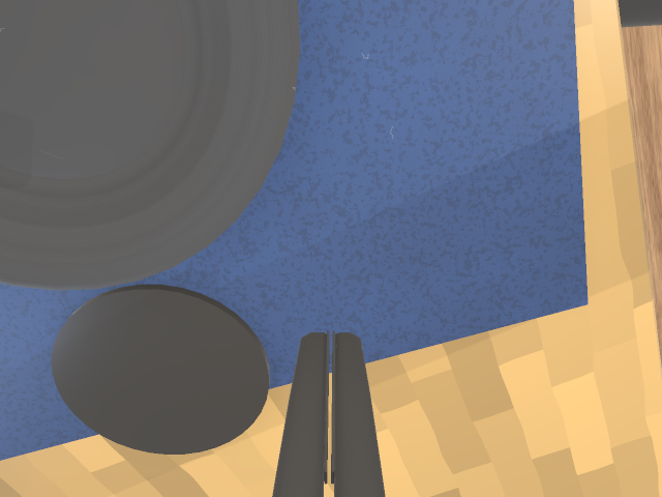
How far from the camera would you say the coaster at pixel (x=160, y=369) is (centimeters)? 19.3
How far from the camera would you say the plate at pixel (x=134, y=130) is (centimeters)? 14.9
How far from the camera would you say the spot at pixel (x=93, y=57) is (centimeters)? 13.9
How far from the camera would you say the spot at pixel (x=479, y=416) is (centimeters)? 22.1
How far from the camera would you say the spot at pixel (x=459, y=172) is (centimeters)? 16.5
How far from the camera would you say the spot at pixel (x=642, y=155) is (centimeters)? 84.4
